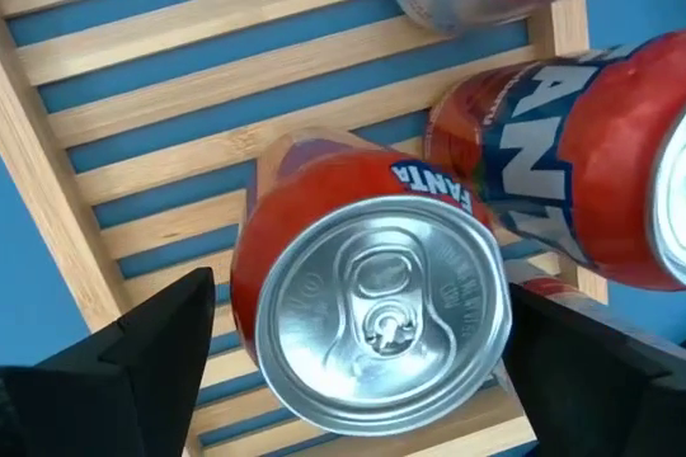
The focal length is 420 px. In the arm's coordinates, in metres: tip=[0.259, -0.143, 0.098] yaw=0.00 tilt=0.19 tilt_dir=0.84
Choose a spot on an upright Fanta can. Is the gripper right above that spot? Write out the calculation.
Upright Fanta can: at (372, 316)
Spot straight below the gripper: (362, 301)
Error right in the image ≈ -0.004 m
Error up in the image ≈ 0.007 m, after correcting for the viewing angle (in raw pixels, the point is below the landing spot)
Image right, in the arm's axes = (cos(yaw), sin(yaw)) = (cos(0.00), sin(0.00)) = (1.000, 0.000)
Image up, in the arm's axes = (-sin(yaw), cos(yaw)) = (0.000, 1.000)
Move = error right × image right + error up × image up = -0.004 × (1.000, 0.000) + 0.007 × (0.000, 1.000) = (-0.004, 0.007) m
Target = tip + move = (0.259, -0.143) + (-0.004, 0.007) = (0.255, -0.136) m
Distance to move = √((-0.004)² + 0.007²) = 0.008 m
Lined up (within 0.02 m)? 0.008 < 0.02, so yes
